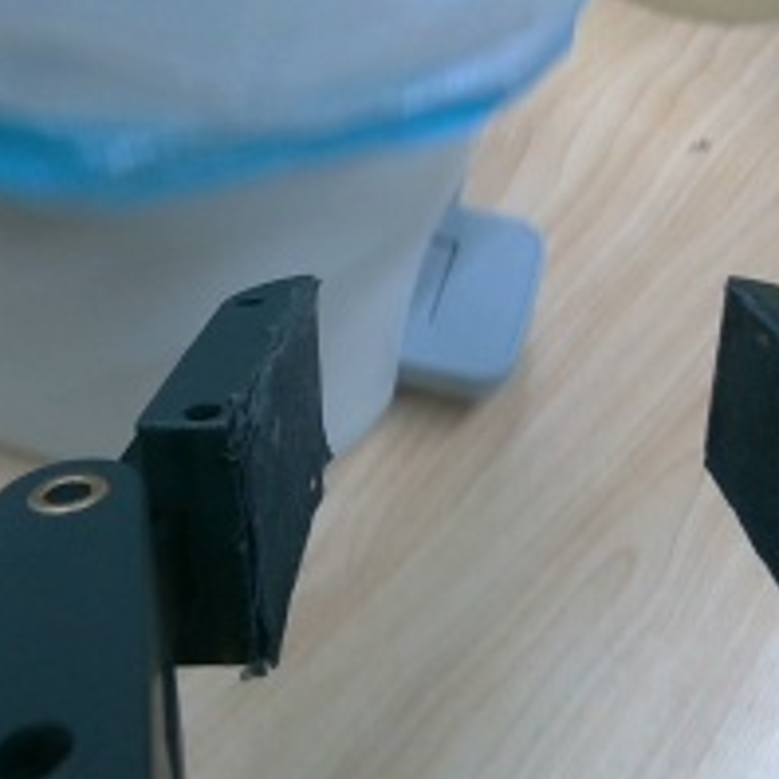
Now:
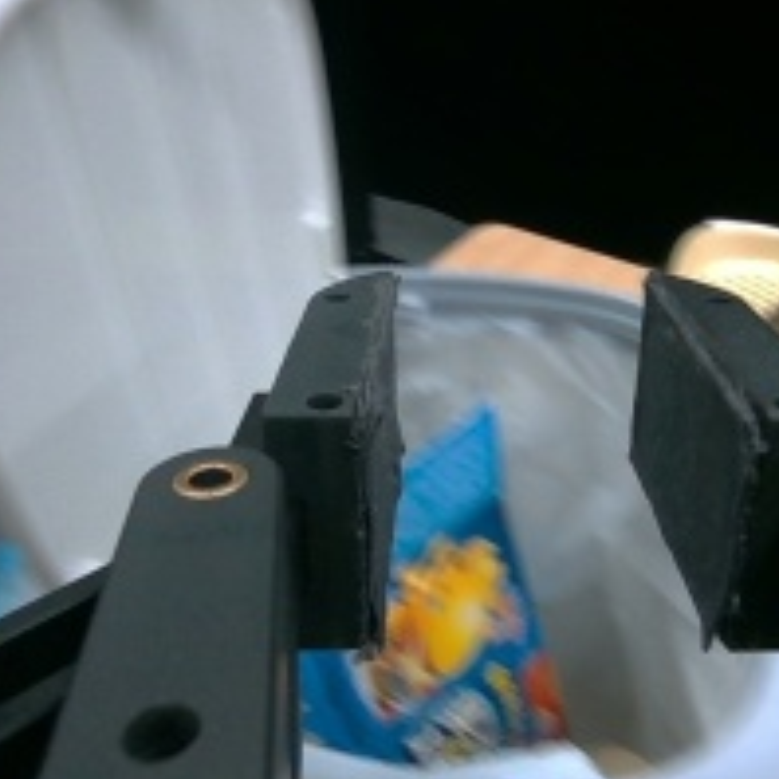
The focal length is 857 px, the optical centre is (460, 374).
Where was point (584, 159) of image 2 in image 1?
out of view
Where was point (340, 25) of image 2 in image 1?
out of view
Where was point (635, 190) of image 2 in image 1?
out of view
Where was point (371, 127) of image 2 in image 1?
out of view
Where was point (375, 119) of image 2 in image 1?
out of view
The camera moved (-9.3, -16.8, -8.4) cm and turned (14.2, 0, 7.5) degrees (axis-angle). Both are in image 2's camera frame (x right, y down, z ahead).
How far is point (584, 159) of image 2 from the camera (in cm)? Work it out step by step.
Same point in image 1: out of view, so can't triangulate
Estimated depth ~ 128.0 cm
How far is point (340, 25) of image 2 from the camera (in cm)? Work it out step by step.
Same point in image 1: out of view, so can't triangulate
Estimated depth ~ 143.3 cm
